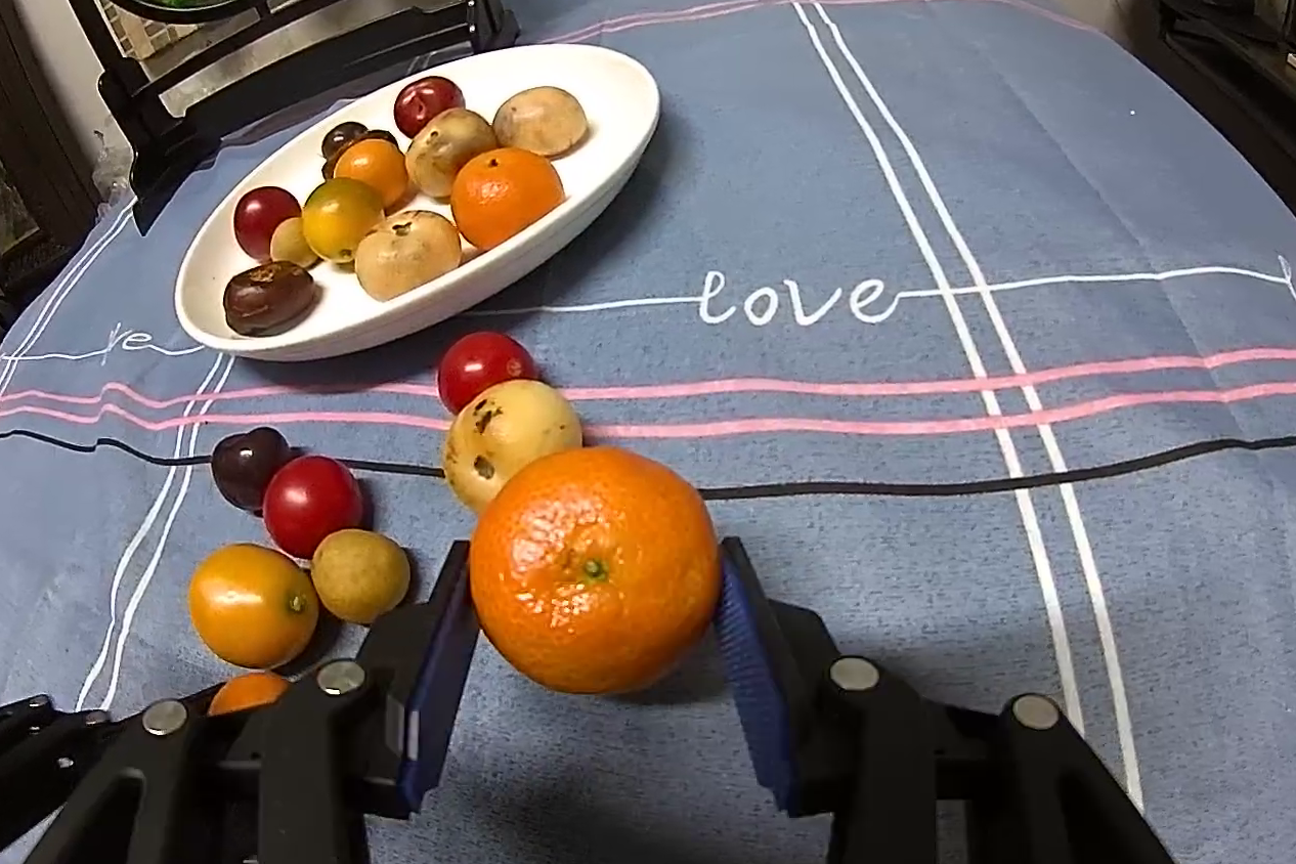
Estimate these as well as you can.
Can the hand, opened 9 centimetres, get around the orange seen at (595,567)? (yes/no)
Yes.
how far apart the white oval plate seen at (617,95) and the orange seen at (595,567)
25.8 centimetres.
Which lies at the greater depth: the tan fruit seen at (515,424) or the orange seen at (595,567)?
The tan fruit.
